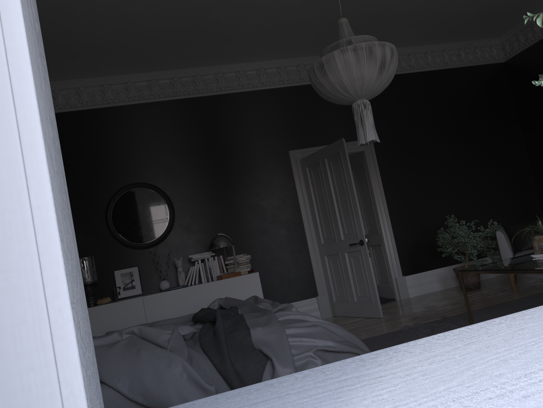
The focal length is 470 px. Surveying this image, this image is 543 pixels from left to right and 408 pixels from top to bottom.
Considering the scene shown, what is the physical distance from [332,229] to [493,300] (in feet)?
7.33

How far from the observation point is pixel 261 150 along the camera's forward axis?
22.9ft

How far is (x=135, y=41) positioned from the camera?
567cm

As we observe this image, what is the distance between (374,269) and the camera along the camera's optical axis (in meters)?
7.81

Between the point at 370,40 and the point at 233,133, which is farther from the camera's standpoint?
the point at 233,133

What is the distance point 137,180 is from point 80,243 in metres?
1.12

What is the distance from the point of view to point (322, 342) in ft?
9.10

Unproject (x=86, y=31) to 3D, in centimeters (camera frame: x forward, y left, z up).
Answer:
(522, 206, 202)

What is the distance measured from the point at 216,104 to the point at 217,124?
0.29m

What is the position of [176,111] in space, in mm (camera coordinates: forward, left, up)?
(6761, 1369, 1458)

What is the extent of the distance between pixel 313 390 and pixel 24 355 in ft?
1.27

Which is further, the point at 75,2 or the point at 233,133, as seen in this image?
the point at 233,133

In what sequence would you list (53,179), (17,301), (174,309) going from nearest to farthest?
(17,301) → (53,179) → (174,309)

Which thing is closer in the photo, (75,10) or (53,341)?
(53,341)

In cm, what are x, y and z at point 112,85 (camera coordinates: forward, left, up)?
(655, 221, 177)

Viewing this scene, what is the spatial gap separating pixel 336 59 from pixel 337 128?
3539 mm

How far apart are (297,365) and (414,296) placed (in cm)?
501

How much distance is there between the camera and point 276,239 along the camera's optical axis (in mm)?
6864

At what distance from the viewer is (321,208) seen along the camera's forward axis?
6.84 m

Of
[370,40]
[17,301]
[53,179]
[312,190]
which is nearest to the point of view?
[17,301]

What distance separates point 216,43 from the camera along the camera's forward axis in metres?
6.16

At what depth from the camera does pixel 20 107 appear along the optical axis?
1.52 ft

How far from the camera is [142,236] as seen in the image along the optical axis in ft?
21.0
